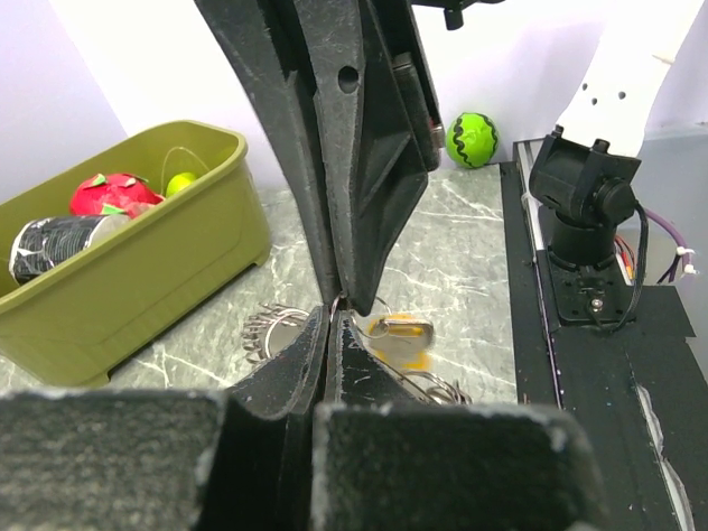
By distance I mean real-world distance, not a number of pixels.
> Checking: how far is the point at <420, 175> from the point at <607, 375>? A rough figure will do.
About 31 cm.
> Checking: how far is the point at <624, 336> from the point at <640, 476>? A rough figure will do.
About 13 cm.
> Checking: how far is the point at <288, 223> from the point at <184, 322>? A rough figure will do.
About 22 cm.
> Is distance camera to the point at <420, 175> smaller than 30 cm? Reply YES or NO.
YES.
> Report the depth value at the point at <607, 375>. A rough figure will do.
About 39 cm.
